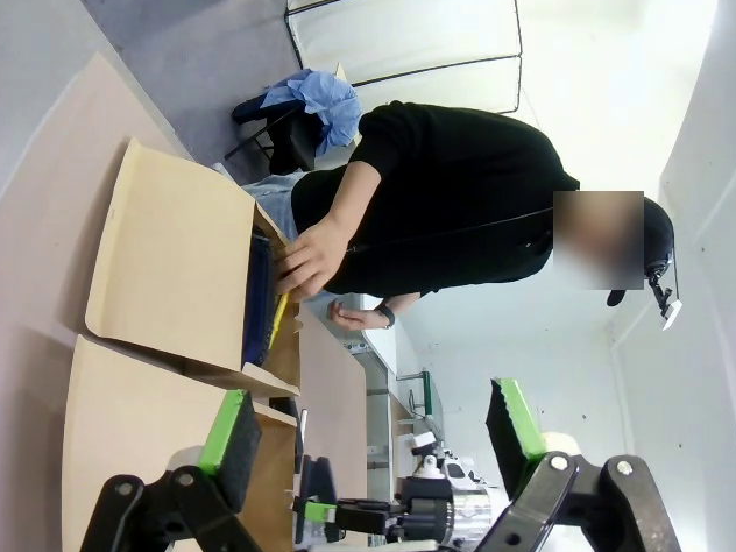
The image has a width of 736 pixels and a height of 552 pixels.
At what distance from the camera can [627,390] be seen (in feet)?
9.715

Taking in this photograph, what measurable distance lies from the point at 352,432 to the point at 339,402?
0.126m

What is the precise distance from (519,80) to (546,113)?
31.5 centimetres

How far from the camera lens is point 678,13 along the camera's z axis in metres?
1.855

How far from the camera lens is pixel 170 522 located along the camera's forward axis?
8.6cm

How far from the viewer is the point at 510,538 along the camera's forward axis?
7.3cm

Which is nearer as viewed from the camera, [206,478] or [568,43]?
[206,478]

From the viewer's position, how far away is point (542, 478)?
8.6 cm

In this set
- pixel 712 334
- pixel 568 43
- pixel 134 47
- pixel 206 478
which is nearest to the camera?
pixel 206 478

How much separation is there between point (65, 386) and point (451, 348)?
148.65 inches

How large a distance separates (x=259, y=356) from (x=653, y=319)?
10.239 feet

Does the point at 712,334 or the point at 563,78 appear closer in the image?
the point at 712,334

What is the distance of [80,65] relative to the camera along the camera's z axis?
0.339 meters

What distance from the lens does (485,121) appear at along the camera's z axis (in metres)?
0.771

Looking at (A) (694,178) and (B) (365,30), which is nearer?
(A) (694,178)

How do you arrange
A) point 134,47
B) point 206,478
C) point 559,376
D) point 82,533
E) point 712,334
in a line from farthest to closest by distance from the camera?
point 559,376 → point 712,334 → point 134,47 → point 82,533 → point 206,478

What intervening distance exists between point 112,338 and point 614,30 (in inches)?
123.09

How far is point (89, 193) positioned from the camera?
35.6 centimetres

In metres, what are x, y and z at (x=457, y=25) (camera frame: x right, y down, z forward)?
(0.640, -1.806, 2.623)

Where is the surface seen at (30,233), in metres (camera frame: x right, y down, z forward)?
(-0.292, -0.038, 0.282)

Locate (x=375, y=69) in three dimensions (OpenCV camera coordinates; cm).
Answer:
(6.0, -161.8, 303.8)

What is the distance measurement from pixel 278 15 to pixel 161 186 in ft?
10.060

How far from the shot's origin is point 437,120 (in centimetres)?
75.7
